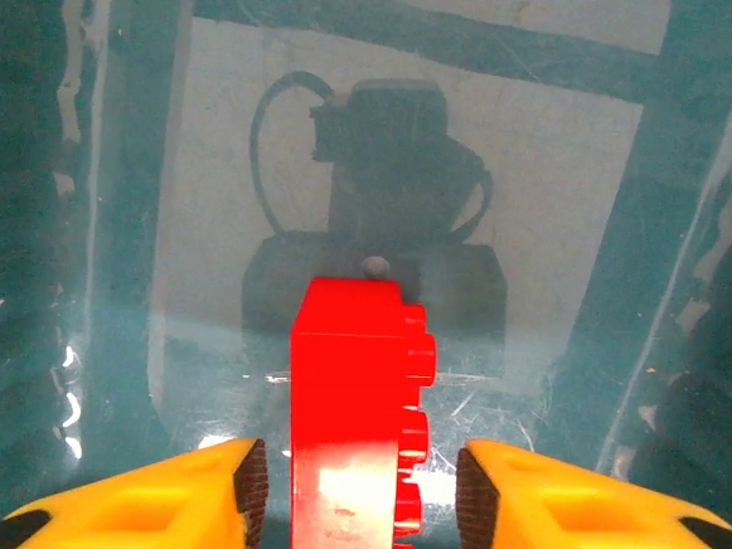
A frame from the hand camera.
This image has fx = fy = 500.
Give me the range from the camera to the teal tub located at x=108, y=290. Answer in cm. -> 11.0 cm
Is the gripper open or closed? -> It is open.
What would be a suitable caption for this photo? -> A red toy brick stands between two yellow gripper fingers above a shiny teal surface.
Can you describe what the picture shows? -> A red studded toy brick sits between the yellow fingers of an open gripper, over a glossy teal surface with a dark reflection in it.
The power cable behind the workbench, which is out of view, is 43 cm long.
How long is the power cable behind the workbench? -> The power cable is 43 cm long.
